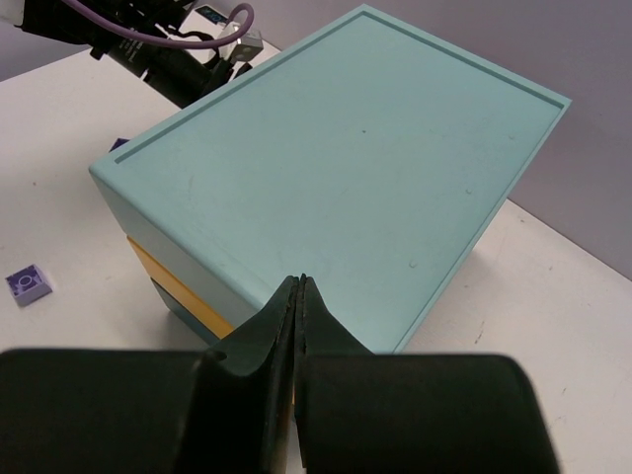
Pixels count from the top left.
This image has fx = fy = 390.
**Give your best guess for how wide the purple lego at (30, 285) is. Use cm. No need to be exact. Spell it out.**
four centimetres

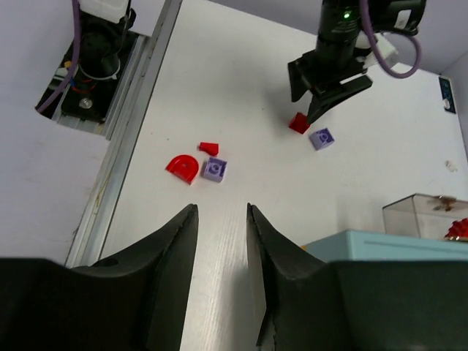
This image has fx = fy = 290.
**Give your best guess for how wide the red curved lego at (184, 166) is. Use cm. No need to be exact. Spell it out.**
five centimetres

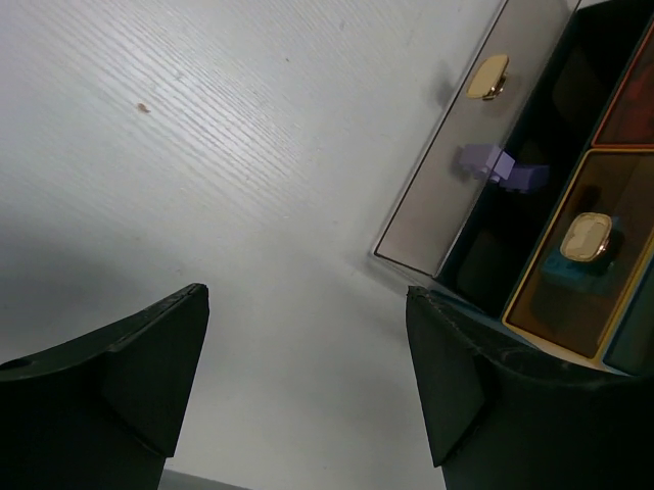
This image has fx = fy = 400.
**Give your best guess for how wide the gold handle at (486, 86) is. Use cm. No need to be exact. Spell it out.**
two centimetres

